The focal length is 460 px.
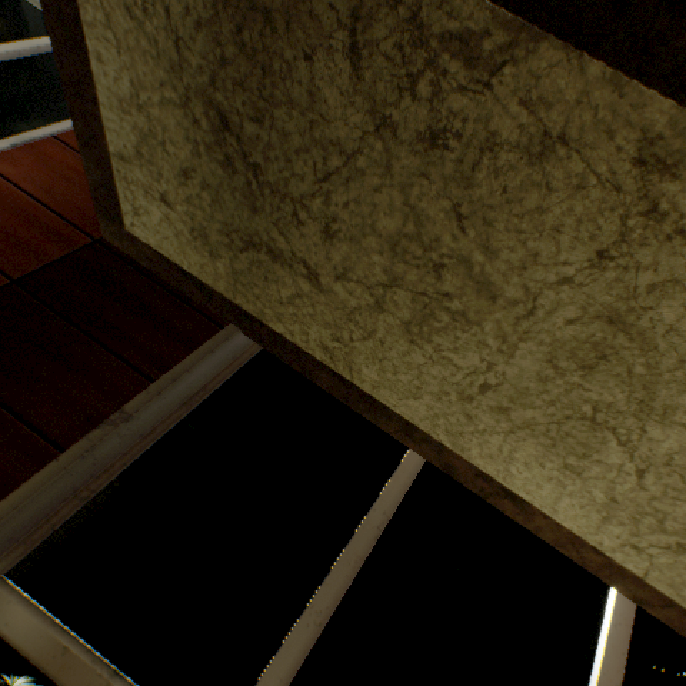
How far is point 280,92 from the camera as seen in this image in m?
1.67

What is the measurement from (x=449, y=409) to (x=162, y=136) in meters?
1.75

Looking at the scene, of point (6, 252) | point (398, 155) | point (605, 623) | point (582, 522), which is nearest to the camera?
point (398, 155)

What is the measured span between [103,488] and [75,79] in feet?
6.09

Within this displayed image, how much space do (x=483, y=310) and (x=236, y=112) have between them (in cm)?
118

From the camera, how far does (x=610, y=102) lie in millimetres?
1119

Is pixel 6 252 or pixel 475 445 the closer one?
pixel 475 445

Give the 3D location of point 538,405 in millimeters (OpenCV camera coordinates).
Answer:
(800, 257, 1781)

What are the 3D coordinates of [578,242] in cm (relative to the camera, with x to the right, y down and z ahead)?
(71, -30, 134)

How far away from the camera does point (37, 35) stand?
4638mm

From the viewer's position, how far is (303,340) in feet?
8.03

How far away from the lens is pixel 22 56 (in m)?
4.34

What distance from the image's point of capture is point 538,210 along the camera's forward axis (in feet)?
4.48

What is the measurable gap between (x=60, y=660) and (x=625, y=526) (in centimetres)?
239

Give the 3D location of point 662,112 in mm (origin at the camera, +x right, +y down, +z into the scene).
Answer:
(763, -545, 1068)

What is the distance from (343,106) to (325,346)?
1134 mm

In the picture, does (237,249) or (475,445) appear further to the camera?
(237,249)

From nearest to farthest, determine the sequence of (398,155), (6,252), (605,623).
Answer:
(398,155) < (605,623) < (6,252)

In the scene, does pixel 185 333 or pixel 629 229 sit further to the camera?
pixel 185 333

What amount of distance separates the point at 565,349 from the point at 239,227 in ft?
4.97

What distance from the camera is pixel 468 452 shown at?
2208 millimetres

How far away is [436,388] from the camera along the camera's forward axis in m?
2.07

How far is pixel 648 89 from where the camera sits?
106cm
